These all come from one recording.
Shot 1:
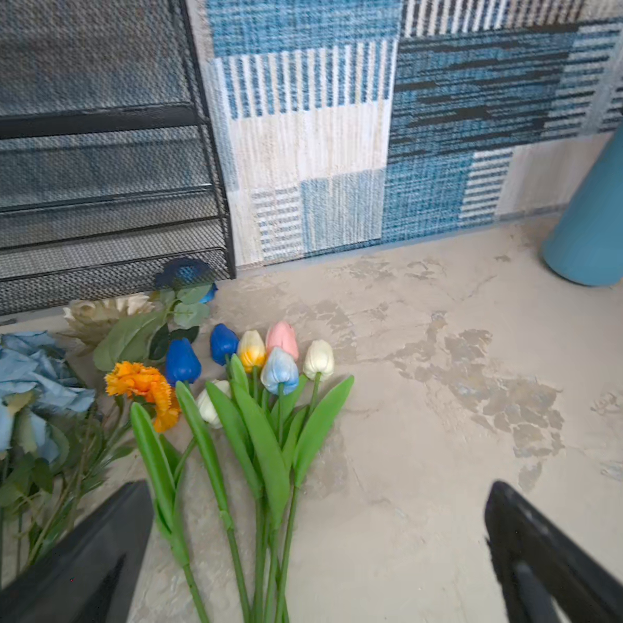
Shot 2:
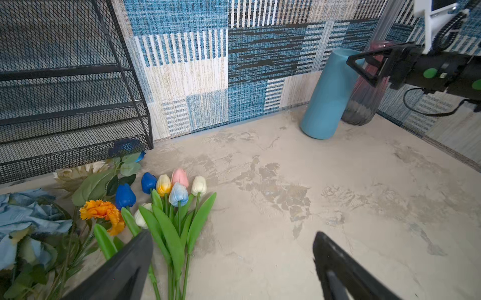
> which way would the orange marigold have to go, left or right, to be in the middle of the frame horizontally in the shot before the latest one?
right
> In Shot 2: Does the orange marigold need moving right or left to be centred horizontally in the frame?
right
